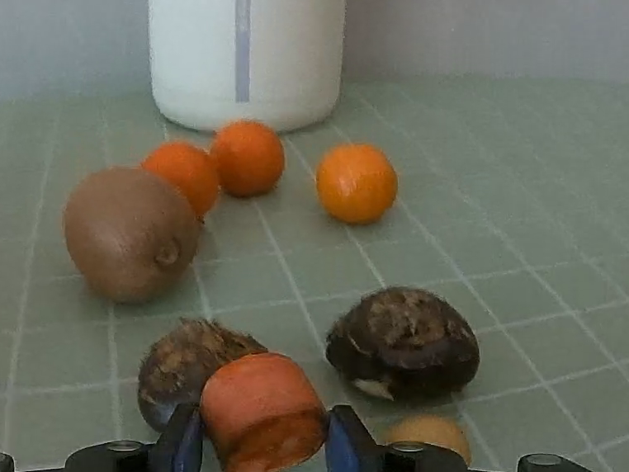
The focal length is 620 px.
So to get the orange carrot chunk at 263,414 to the kiwi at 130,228, are we moving it closer to the camera or farther from the camera? Answer: Farther
If the kiwi stays put, which way does the dark fruit at 400,343 go to reach it, right or left? Answer: Left
Which 3D move takes the orange carrot chunk at 263,414 to the dark fruit at 400,343, stated as camera left/right, up/down and forward/back distances? Answer: 0.042 meters right, 0.010 meters up, 0.052 meters forward
For grasp planning: is the width of the kiwi more than 0.1 meters? True or false? Answer: False
Image-space vertical direction of the orange carrot chunk relative to the kiwi: up or down? Answer: Down
Would the robot find the dark fruit at 400,343 too wide for its fingers, which open to 0.1 meters? True or false? Answer: False
